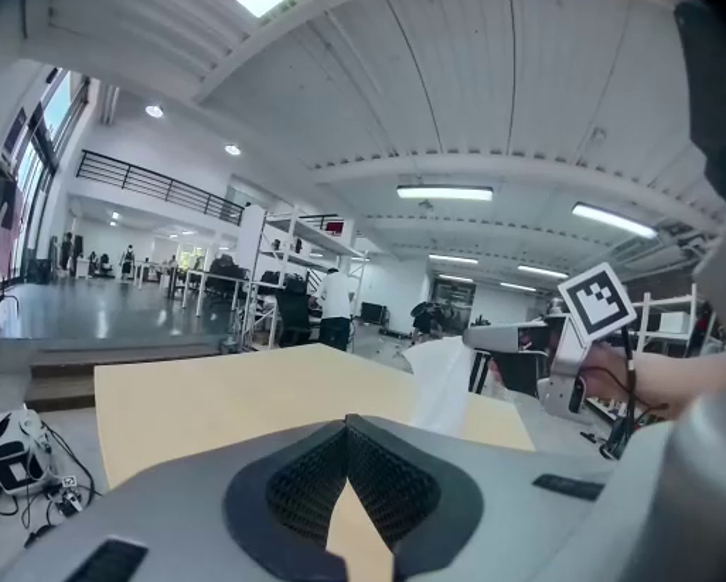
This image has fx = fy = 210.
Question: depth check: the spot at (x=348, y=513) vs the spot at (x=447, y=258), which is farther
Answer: The spot at (x=447, y=258)

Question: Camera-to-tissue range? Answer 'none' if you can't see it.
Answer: 0.26 metres

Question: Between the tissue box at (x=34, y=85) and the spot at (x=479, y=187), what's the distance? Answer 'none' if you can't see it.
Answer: none

